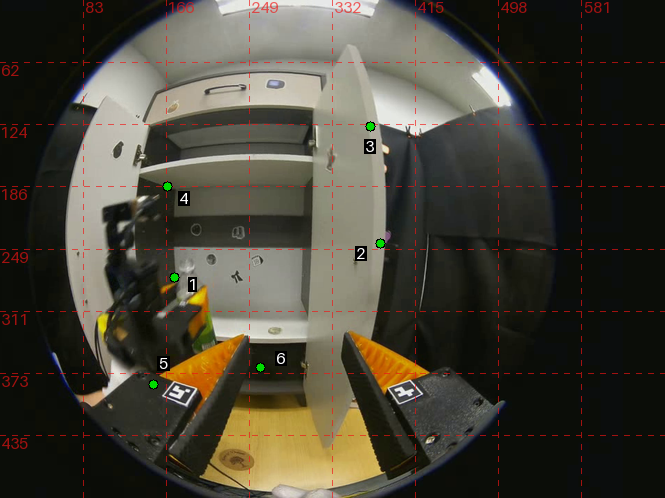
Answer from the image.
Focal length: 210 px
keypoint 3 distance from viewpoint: 7.7in
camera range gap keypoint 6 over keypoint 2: 11.5in
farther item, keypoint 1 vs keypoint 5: keypoint 1
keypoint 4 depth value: 18.5in
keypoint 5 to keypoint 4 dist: 26.6in
